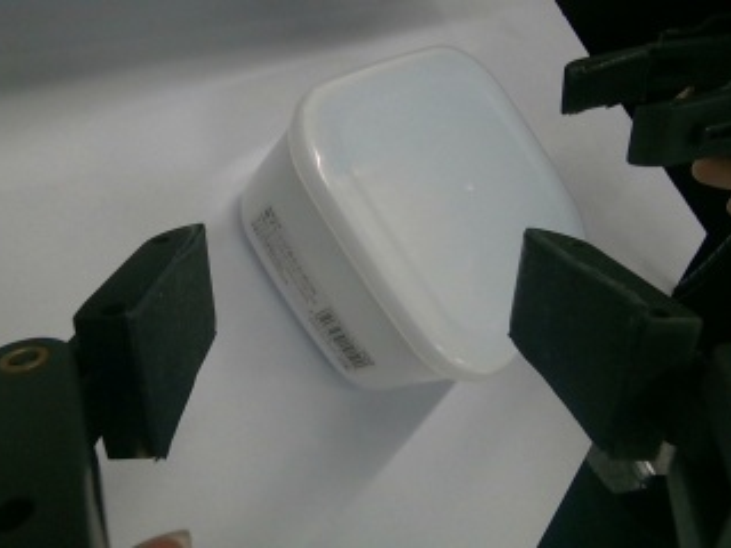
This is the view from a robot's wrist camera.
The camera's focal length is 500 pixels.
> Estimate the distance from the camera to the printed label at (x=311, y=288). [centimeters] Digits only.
18
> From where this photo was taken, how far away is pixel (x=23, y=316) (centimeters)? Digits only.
14
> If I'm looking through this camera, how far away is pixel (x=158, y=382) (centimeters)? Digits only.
8
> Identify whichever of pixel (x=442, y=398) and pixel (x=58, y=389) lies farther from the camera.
pixel (x=442, y=398)
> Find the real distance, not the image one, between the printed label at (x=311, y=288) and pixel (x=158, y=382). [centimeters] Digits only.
10
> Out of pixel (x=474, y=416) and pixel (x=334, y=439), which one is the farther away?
pixel (x=474, y=416)
